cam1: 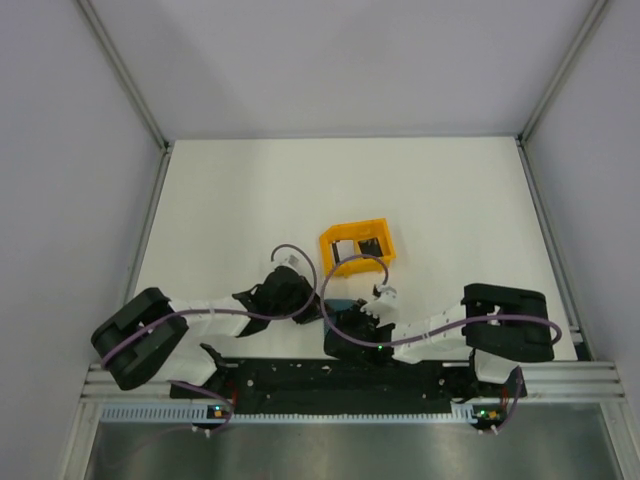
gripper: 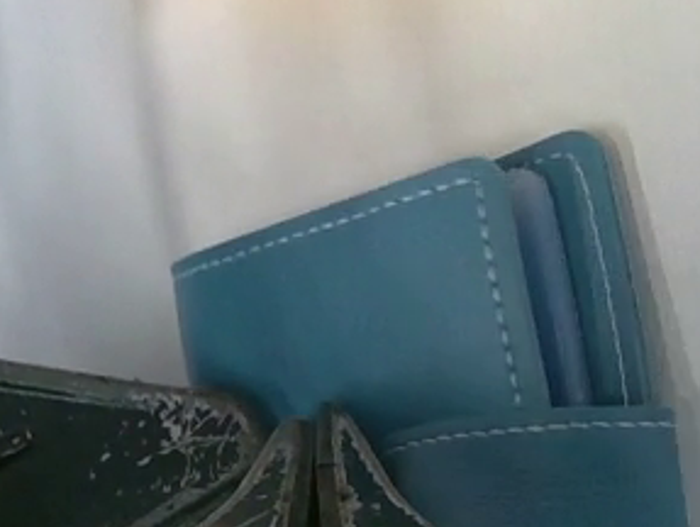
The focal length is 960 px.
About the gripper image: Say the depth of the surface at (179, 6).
~18.2 cm
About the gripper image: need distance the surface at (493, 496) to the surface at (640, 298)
~3.3 cm
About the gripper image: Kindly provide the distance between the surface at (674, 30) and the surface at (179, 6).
~9.4 cm
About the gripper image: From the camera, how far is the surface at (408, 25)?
~15.2 cm
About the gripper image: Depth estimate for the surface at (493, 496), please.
~12.6 cm
